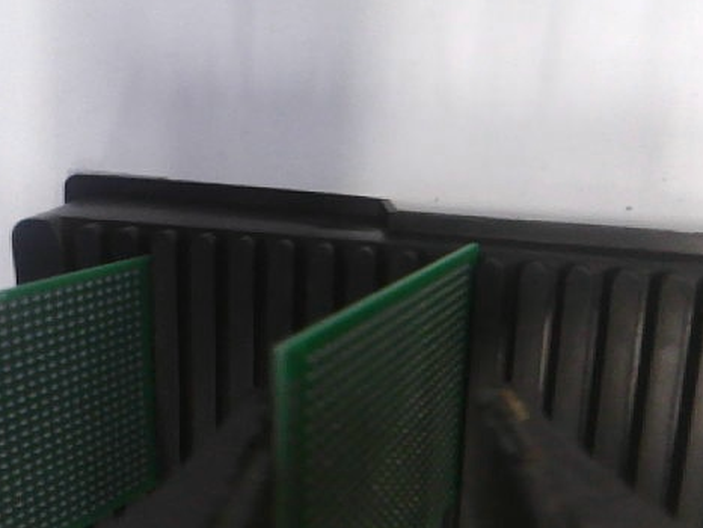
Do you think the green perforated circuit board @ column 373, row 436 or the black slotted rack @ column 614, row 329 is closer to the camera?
The green perforated circuit board, it seems.
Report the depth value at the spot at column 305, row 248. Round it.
I'd estimate 17 centimetres.
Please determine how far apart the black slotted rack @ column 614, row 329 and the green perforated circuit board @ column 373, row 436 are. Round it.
It's about 6 centimetres.
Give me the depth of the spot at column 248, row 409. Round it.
11 centimetres from the camera.
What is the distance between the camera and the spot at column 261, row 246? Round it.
Somewhere near 17 centimetres.
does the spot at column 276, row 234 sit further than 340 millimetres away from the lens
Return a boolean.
False
